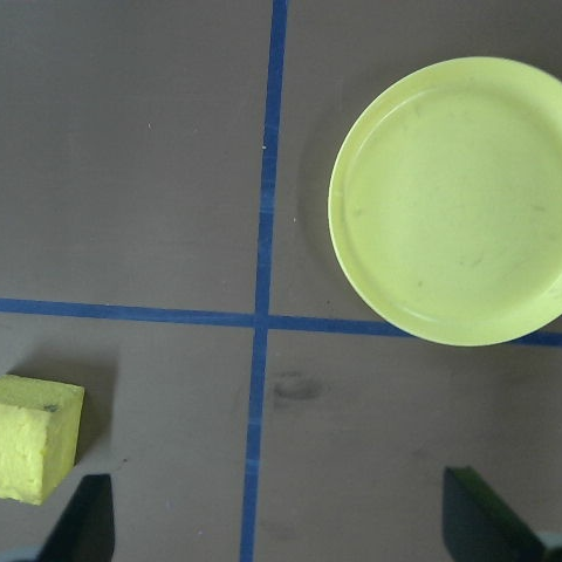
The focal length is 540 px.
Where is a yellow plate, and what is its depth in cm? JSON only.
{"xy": [468, 182], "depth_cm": 35.9}
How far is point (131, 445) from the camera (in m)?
0.39
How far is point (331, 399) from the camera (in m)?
0.38
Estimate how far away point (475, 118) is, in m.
0.35
